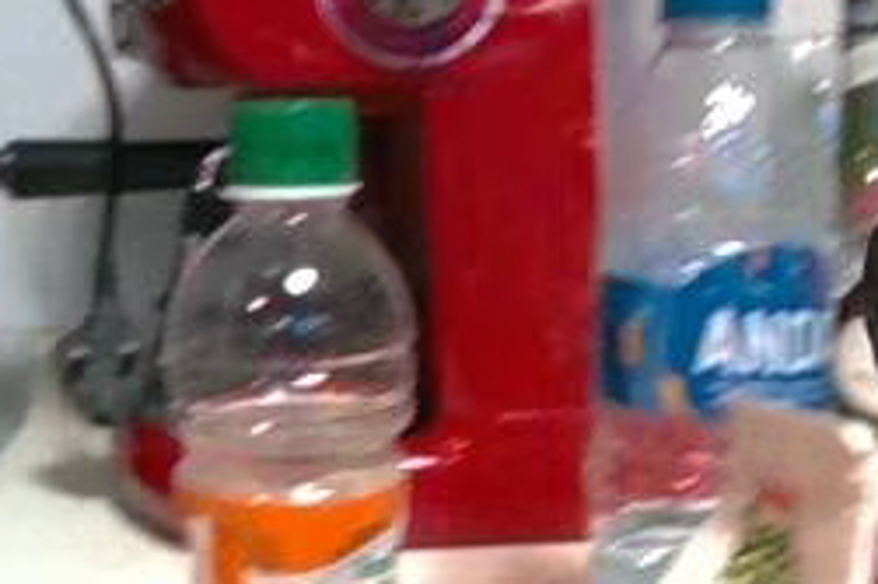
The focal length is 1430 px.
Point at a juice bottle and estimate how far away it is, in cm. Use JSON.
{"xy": [288, 344], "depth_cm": 32.4}
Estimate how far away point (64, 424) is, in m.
0.75
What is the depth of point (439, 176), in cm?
55.9
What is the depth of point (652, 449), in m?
0.36
